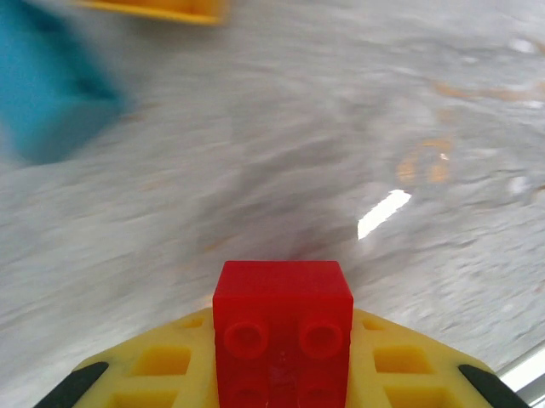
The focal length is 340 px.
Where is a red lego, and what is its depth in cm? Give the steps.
Pixel: (283, 314)
Edge pixels: (215, 334), (349, 334)
Apparent size = 349 - 215 = 134 px
Actual size: about 3.0 cm
Distance from the camera = focal length * actual size / apparent size = 340 * 3.0 / 134 = 7.6 cm
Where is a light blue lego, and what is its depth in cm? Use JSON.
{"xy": [60, 101], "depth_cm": 7.3}
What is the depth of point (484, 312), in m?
0.114
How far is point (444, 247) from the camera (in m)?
0.109
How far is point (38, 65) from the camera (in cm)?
7.2
